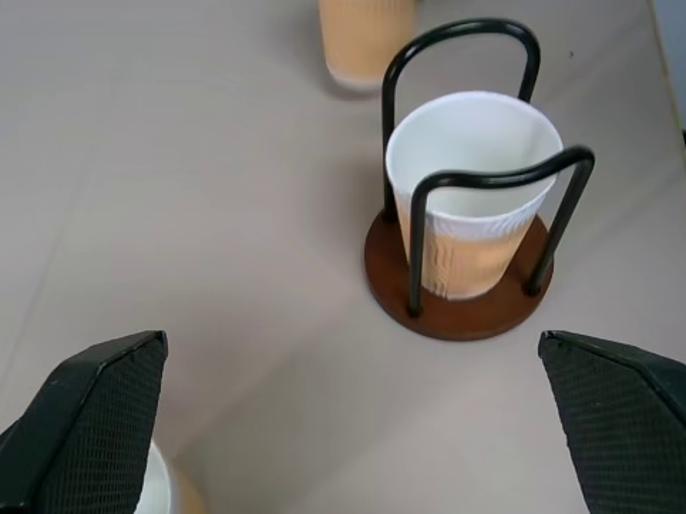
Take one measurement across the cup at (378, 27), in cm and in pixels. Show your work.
Real span ≈ 5.5 cm
Endpoints: (322, 27), (413, 27)
Apparent span = 413 - 322 = 91 px
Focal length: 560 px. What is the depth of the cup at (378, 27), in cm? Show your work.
Depth = focal length · real span / apparent span = 560 · 5.5 / 91 = 33.8 cm
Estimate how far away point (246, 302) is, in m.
0.339
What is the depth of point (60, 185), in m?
0.411
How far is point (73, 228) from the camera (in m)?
0.390
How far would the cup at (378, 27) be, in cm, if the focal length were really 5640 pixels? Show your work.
Depth = focal length · real span / apparent span = 5640 · 5.5 / 91 = 340.9 cm
